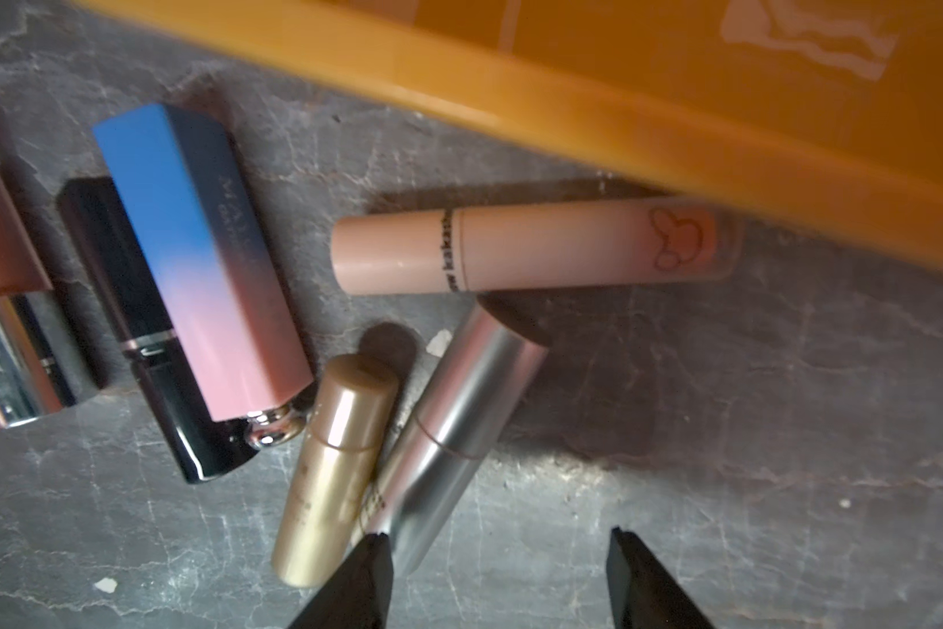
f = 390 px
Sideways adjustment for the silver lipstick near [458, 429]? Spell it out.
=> Left one centimetre.
